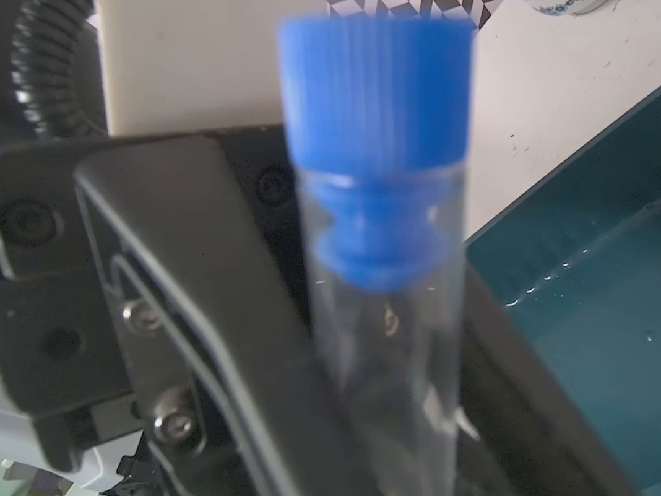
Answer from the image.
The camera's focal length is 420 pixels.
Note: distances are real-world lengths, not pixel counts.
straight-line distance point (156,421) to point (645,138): 27.6 cm
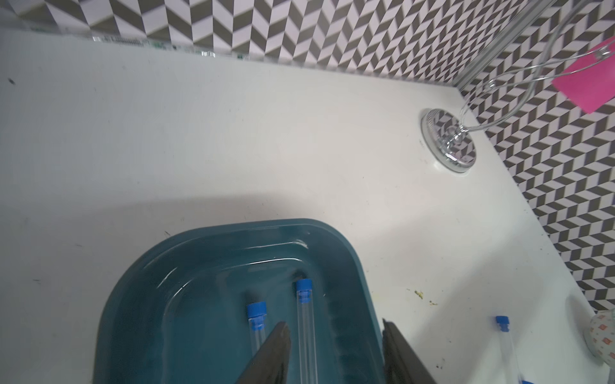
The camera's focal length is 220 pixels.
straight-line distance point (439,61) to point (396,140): 30.6 cm
